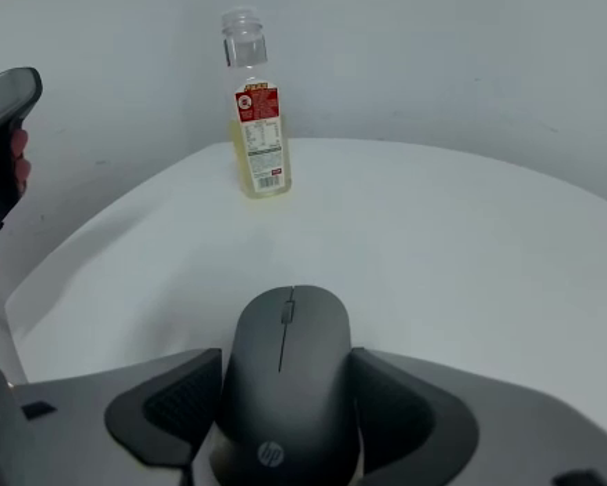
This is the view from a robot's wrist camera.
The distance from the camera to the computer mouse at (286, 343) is 3.2 inches.
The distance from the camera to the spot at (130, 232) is 8.6 inches.
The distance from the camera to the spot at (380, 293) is 5.6 inches.
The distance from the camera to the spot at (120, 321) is 4.9 inches.
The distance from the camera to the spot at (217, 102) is 25.3 inches.
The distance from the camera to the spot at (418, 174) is 11.6 inches.
